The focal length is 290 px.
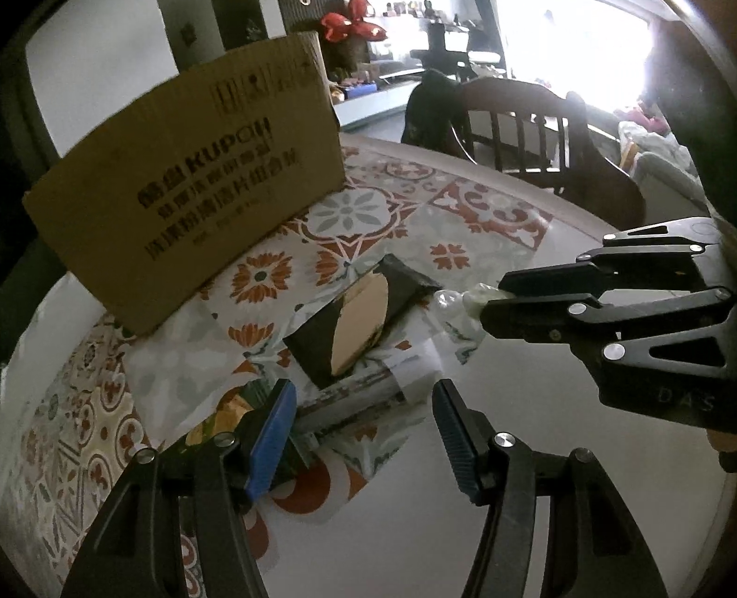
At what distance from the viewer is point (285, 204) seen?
0.218 meters

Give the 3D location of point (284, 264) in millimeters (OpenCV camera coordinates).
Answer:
(-60, -25, 201)

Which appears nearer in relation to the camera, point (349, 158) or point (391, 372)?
point (391, 372)

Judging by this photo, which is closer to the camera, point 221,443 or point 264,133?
point 221,443

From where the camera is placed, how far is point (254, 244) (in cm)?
22.2

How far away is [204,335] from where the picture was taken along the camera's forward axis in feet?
0.561

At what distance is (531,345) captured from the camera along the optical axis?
140 mm

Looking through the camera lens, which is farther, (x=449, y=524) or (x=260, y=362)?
(x=260, y=362)

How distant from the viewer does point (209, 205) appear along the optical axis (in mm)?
168

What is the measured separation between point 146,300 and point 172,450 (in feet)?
0.362

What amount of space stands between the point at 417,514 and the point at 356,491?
30 millimetres

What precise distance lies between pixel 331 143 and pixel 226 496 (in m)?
0.242

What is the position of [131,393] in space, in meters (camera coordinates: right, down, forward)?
(-0.173, 0.066, 0.147)

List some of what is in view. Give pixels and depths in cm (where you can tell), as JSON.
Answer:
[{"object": "candy", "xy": [477, 296], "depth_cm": 12.1}, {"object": "slim stick packet", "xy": [354, 398], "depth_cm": 12.0}, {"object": "green snack packet", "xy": [237, 415]}, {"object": "dark wafer packet", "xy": [363, 321], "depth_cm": 14.9}, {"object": "patterned tablecloth", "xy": [484, 214], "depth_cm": 21.1}, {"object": "KUPOH cardboard box", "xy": [181, 191], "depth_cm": 14.6}]

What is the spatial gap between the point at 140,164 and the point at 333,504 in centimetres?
20.8

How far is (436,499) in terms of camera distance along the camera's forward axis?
10.0 cm

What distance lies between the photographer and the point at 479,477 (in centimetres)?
6.3

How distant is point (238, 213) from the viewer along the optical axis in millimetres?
189
